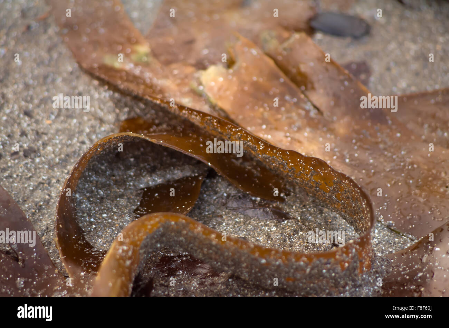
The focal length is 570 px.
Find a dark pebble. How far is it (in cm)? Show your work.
Position in the image: (340, 25)
Edges: (310, 20), (369, 29)
Size in the image = √((369 - 310)² + (29 - 20)²) = 60 px
Actual size ≈ 4.1 cm
Depth = focal length · actual size / size in the image = 570 · 4.1 / 60 = 39.0 cm
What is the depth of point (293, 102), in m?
0.324
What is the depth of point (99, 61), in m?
0.350
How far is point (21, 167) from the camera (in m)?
0.316
